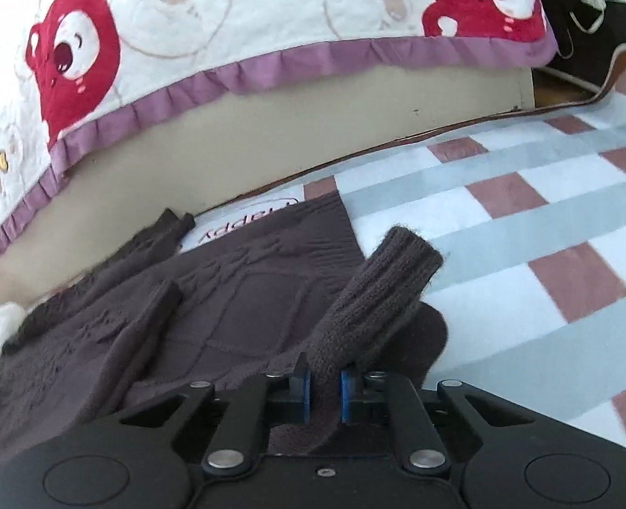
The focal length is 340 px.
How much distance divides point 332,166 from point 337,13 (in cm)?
23.0

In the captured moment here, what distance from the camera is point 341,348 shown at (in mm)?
120

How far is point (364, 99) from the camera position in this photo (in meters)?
0.465

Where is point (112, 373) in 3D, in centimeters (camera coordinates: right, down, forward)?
(-15.8, 8.9, 22.4)

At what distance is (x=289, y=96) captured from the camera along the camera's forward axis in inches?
17.96

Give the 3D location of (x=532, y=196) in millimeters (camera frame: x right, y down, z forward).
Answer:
(227, -66, 303)

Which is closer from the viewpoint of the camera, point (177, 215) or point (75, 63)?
point (75, 63)

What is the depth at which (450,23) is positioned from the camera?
372 mm

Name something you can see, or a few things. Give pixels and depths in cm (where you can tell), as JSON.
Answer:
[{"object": "purple frill", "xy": [285, 68], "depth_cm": 40.0}, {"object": "white quilt", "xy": [239, 20], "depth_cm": 37.3}, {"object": "dark brown knitted sweater", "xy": [221, 304]}, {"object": "plain beige panel", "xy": [285, 139], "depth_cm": 49.7}]

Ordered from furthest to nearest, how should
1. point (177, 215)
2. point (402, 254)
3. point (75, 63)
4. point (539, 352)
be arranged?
1. point (177, 215)
2. point (75, 63)
3. point (539, 352)
4. point (402, 254)

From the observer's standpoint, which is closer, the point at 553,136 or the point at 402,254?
the point at 402,254

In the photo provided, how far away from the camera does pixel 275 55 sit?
0.391m

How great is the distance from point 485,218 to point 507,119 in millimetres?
283

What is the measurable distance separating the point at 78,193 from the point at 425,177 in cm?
57.5

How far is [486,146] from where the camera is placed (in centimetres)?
41.2

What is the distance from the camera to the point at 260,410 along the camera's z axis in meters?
0.074

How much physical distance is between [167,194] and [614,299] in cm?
60.3

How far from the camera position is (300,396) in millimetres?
93
